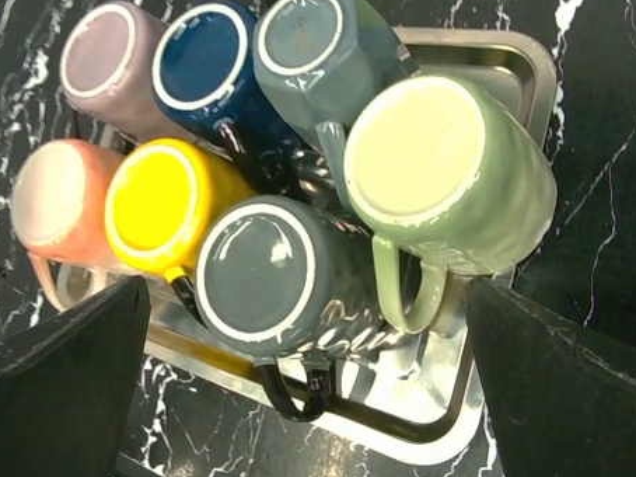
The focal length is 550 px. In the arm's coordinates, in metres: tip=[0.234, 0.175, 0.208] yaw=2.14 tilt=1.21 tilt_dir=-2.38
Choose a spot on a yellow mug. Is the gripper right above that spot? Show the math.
Yellow mug: pixel (171, 190)
Where the gripper would land: (464, 337)
Offset right in the picture: about -0.141 m
Offset up in the picture: about 0.086 m
Picture right, in the arm's axes = (cos(yaw), sin(yaw)) = (cos(2.14), sin(2.14)) = (-0.539, 0.842)
Picture up, in the arm's axes = (-sin(yaw), cos(yaw)) = (-0.842, -0.539)
Move = offset right * picture right + offset up * picture up = -0.141 * (-0.539, 0.842) + 0.086 * (-0.842, -0.539) = (0.004, -0.165) m
Goal = tip + move = (0.234, 0.175) + (0.004, -0.165) = (0.238, 0.010) m
Distance to move = sqrt(0.004^2 + (-0.165)^2) = 0.165 m
Lined up (within 0.02 m)? 0.165 >= 0.02, so no
